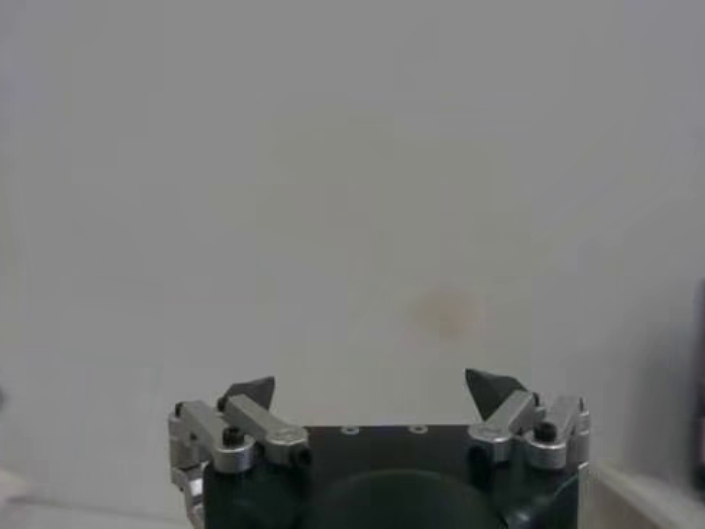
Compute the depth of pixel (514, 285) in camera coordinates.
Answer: 25.5 inches.
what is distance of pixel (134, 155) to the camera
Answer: 25.0 inches.
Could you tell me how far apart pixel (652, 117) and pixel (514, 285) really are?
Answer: 12.2 inches.
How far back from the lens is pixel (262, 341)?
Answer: 24.9 inches.
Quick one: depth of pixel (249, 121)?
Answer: 25.4 inches.
